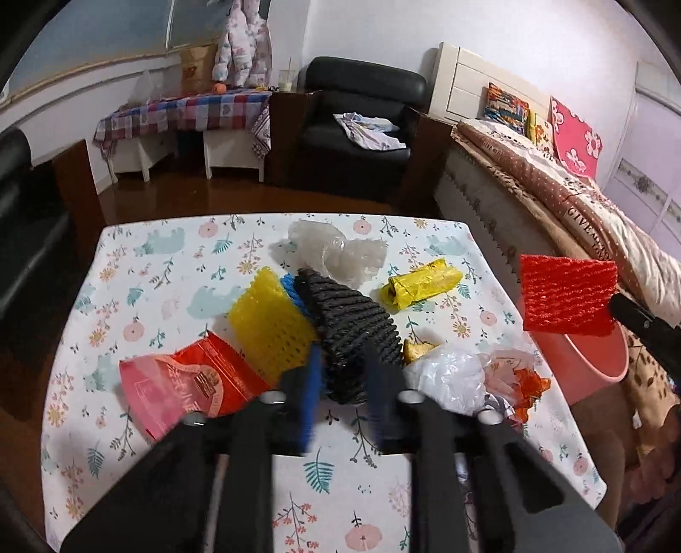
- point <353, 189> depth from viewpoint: 132.1 centimeters.
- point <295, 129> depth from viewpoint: 111.4 centimeters.
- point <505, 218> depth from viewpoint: 72.2 centimeters.
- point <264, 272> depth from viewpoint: 19.4 centimeters.
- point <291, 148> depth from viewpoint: 118.8 centimeters.
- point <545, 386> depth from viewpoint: 16.4 centimeters.
